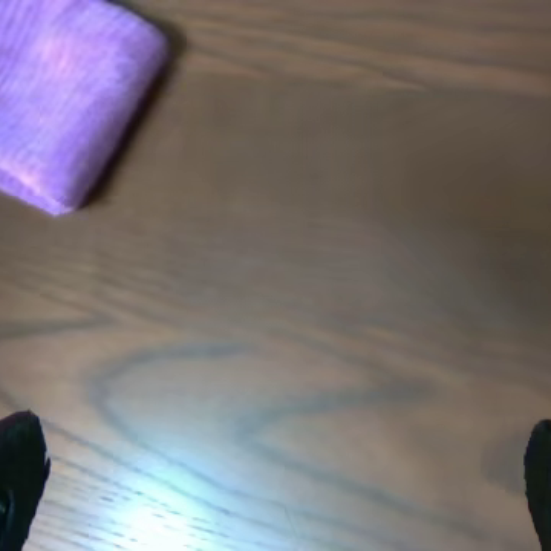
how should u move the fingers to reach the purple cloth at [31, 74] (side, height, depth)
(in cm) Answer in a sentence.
My fingers reach the purple cloth at [31, 74] once I move 16.8 centimetres to the left, 5.6 centimetres up and 28.0 centimetres forward.

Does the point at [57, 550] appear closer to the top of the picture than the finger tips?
No.

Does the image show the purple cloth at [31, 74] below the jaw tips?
No.

